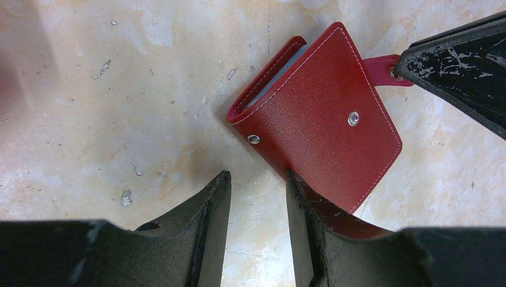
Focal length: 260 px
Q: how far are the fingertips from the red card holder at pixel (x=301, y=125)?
3.8 cm
